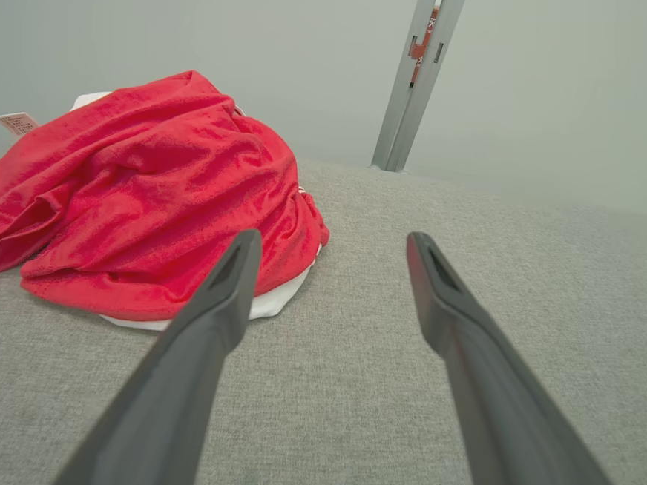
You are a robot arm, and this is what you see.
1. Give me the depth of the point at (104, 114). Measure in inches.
10.4 inches from the camera.
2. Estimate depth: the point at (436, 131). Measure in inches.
Roughly 29.2 inches.
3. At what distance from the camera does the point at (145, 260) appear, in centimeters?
I'd say 22.3 centimeters.
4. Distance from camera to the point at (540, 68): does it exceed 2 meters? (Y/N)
N
